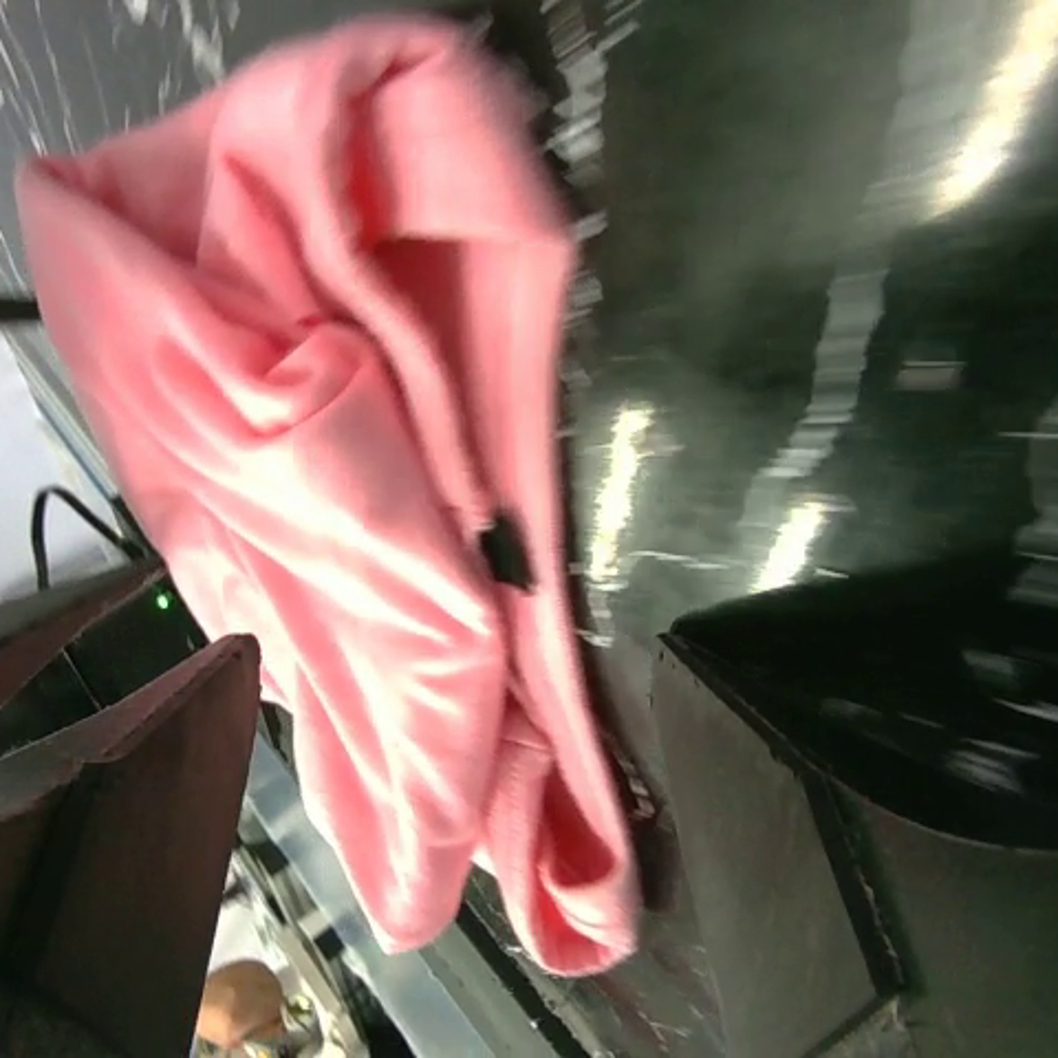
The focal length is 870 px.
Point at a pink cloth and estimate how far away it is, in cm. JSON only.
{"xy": [303, 281], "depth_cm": 15.5}
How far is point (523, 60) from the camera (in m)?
0.11
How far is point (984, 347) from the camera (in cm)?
8.2
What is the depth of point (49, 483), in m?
0.80
